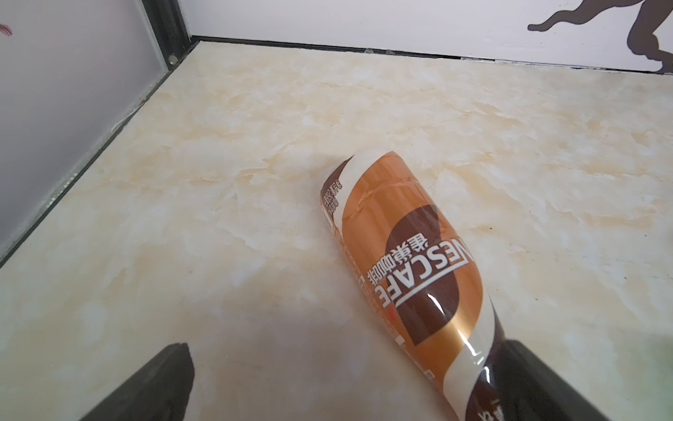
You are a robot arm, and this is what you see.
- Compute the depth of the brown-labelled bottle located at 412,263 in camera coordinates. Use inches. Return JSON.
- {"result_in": 5.8}
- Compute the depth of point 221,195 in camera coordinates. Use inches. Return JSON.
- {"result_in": 9.6}
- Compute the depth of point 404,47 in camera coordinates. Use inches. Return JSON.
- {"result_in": 16.0}
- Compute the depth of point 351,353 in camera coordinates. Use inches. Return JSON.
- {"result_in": 7.1}
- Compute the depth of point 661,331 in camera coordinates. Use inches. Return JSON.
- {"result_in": 7.3}
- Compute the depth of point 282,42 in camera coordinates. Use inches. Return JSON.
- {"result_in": 16.4}
